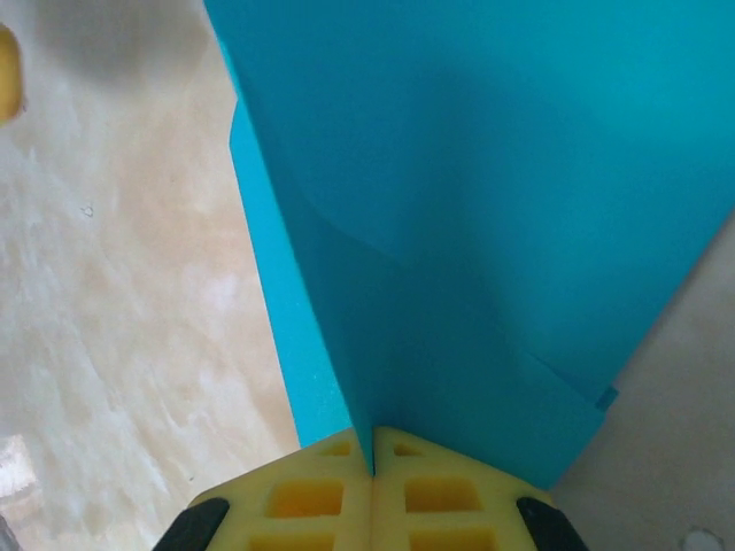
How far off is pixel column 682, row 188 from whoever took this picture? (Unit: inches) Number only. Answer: 2.4
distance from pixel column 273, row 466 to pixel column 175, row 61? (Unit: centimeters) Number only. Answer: 10.7
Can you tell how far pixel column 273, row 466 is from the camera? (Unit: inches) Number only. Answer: 2.9
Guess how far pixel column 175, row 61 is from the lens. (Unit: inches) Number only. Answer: 4.7
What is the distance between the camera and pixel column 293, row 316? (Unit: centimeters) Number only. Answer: 10.4
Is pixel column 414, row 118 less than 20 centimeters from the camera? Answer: Yes
